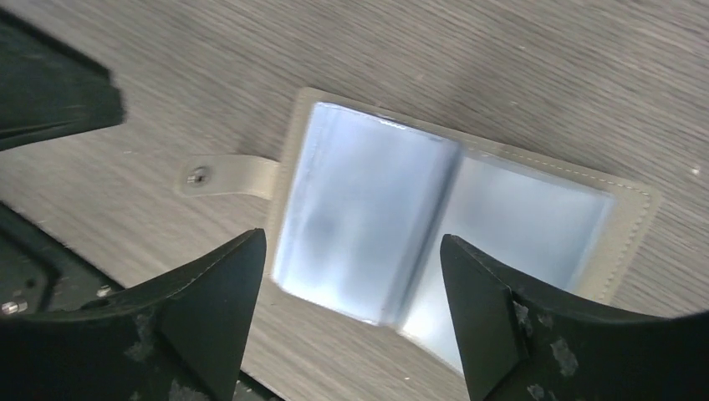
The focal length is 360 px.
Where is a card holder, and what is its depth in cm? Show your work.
Position in the image: (468, 217)
Endpoints: (379, 325), (437, 126)
Apparent size = √((437 - 379)² + (325 - 126)²) = 207 px
Real size ≈ 10.1 cm
Depth = focal length · real size / apparent size = 360 · 10.1 / 207 = 17.6 cm
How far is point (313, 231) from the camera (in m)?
0.18
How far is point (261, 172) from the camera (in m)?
0.19
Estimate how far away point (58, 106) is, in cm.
11.1
